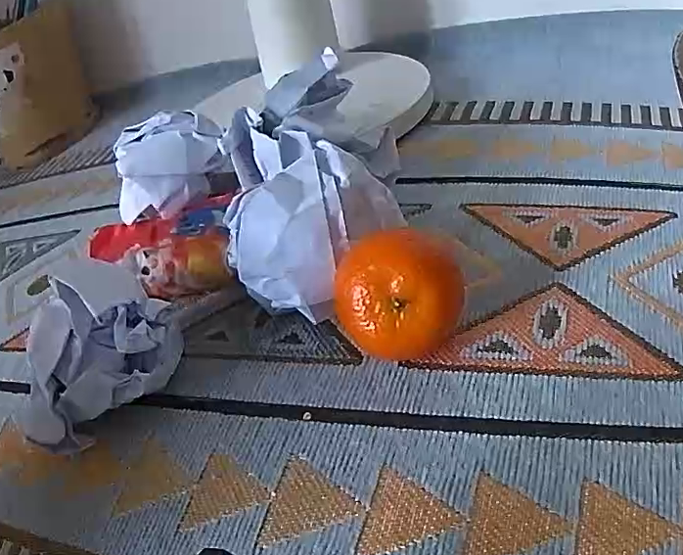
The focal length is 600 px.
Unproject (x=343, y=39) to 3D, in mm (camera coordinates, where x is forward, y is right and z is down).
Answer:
(406, -6, -168)

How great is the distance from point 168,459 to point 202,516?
2.7cm

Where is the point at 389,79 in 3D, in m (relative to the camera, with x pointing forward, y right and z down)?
(0.330, 0.023, -0.112)

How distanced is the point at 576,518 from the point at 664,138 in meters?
0.207

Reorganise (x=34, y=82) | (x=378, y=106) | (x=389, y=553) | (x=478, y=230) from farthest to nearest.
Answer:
(x=34, y=82) > (x=378, y=106) > (x=478, y=230) > (x=389, y=553)

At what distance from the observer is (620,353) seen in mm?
164

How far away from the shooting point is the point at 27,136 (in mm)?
433

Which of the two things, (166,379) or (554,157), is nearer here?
(166,379)

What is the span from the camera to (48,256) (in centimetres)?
31.2

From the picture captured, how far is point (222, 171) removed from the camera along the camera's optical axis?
251 millimetres

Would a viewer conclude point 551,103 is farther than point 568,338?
Yes

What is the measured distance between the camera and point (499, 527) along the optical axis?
0.435ft

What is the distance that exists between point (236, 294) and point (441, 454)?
0.111 m

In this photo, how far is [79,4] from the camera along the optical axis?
447mm

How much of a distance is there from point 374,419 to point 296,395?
0.028 m

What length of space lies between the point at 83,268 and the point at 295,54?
20.6 cm

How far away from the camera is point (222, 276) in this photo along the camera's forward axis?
8.81 inches

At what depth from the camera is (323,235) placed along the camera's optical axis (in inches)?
7.29

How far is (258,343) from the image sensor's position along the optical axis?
0.208 m

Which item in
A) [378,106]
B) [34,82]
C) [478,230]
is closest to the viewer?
[478,230]

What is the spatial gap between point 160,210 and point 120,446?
104 mm

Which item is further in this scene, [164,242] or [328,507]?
[164,242]

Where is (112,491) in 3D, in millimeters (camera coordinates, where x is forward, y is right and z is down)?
(173, -76, 63)
